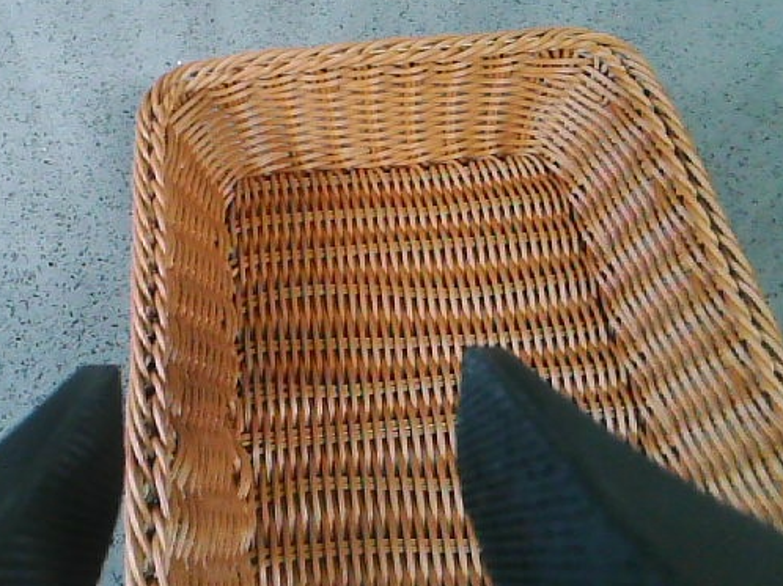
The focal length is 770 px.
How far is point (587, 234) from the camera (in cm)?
38.0
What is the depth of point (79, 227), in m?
0.400
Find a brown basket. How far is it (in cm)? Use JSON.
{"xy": [389, 55], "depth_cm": 37.5}
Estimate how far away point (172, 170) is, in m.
0.353
